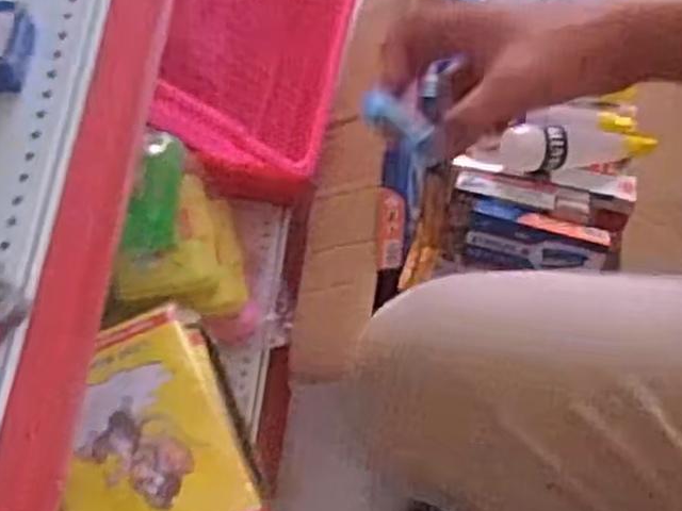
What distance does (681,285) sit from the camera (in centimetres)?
35.5

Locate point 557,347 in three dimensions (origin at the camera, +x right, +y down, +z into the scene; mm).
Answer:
(91, 39, 354)

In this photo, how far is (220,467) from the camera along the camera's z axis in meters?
0.589

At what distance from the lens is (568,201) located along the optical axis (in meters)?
0.662

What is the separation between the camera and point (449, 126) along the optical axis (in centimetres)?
43.5

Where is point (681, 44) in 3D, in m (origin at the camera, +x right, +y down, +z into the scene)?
(0.159, -0.098, 0.407)

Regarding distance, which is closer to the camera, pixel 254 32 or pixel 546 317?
pixel 546 317

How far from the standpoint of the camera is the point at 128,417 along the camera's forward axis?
0.603 meters

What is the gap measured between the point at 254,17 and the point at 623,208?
1.501 ft

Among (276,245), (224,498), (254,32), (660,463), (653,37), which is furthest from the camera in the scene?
(254,32)

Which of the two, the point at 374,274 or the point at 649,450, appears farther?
the point at 374,274

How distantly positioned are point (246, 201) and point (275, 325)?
14.4 centimetres

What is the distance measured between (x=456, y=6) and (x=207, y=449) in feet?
1.117

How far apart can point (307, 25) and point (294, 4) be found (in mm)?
27

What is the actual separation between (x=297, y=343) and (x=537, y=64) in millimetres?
376

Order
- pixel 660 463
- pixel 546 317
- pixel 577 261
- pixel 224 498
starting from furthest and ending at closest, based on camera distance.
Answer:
1. pixel 577 261
2. pixel 224 498
3. pixel 546 317
4. pixel 660 463

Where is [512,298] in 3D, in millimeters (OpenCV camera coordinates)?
(76, 20, 379)

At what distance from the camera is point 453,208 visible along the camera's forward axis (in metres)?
0.690

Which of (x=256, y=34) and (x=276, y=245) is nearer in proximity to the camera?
(x=276, y=245)

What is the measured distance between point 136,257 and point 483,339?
377 millimetres

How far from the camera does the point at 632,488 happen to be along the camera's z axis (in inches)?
12.77

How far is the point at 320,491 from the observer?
2.635 feet

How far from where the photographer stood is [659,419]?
1.059 ft
